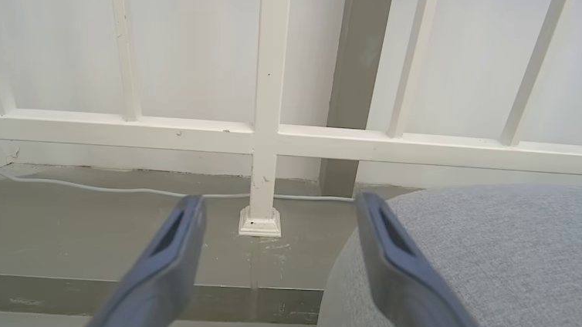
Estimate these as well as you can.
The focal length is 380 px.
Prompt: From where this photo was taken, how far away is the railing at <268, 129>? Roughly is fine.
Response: 575 mm

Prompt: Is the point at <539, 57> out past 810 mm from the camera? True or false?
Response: false

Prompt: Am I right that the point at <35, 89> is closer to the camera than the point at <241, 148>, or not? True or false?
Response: false

